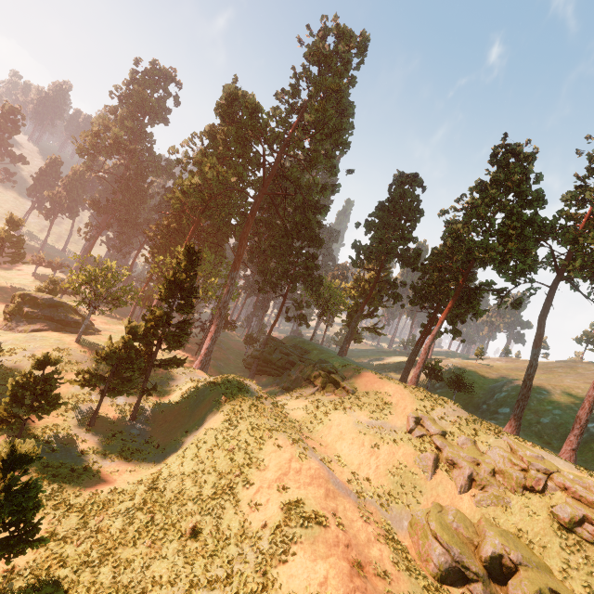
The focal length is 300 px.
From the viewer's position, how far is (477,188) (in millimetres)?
32625

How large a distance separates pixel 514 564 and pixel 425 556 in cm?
460

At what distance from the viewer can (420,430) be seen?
1006 inches

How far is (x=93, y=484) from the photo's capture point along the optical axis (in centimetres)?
1817

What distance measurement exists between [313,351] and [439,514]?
27.7 metres

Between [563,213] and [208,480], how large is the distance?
43663mm

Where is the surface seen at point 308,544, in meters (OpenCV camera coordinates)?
(0.56, 11.98, 14.39)

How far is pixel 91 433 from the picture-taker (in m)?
22.5

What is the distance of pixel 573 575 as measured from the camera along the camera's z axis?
16609 millimetres

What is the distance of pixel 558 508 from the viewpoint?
18.3m

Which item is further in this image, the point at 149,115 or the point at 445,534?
the point at 149,115

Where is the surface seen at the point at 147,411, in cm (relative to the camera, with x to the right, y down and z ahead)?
(-1401, 1072, 2777)

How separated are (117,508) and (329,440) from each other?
1566 cm

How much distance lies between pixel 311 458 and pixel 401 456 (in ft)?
26.8

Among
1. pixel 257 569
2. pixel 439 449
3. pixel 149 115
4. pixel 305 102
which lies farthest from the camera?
pixel 149 115

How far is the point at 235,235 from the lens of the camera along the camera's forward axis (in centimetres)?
5503

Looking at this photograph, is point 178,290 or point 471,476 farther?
point 178,290

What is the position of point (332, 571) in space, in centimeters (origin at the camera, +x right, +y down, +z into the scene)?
(161, 1232, 1334)

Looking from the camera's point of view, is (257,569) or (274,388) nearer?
(257,569)

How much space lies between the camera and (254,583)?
12383mm

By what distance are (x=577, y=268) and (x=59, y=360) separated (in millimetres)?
43086

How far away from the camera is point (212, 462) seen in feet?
63.0

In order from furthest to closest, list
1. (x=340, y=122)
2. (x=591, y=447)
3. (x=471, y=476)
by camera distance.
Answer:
1. (x=340, y=122)
2. (x=591, y=447)
3. (x=471, y=476)
